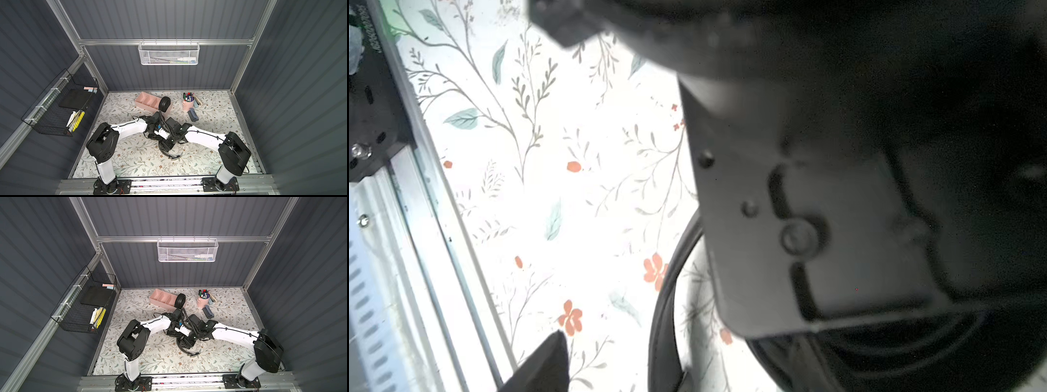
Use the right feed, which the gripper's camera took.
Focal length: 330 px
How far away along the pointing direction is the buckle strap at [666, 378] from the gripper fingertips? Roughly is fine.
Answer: Roughly 4 centimeters.
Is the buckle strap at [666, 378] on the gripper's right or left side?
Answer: Going by the photo, left.
